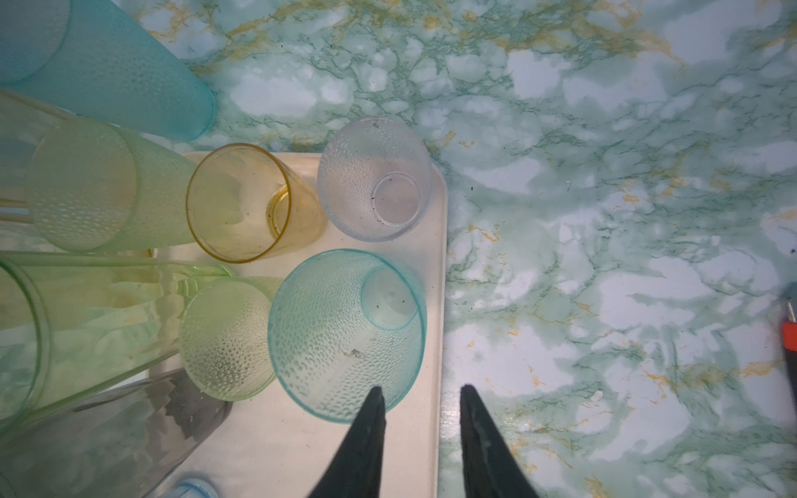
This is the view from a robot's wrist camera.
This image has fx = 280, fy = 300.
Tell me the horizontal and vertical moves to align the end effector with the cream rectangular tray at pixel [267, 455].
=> 5.5 in to the left and 7.5 in down should do it.
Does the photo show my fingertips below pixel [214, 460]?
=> No.
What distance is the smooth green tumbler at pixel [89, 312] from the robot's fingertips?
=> About 6.9 in.
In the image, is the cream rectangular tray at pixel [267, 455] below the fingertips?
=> Yes.
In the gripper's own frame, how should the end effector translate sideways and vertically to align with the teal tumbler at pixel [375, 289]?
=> The sideways and vertical offset from the gripper's axis to the teal tumbler at pixel [375, 289] is 1.5 in to the left and 2.4 in down.
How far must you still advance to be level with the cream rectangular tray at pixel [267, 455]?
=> 3.3 in more.
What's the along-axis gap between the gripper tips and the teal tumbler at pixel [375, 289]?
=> About 5.6 in.
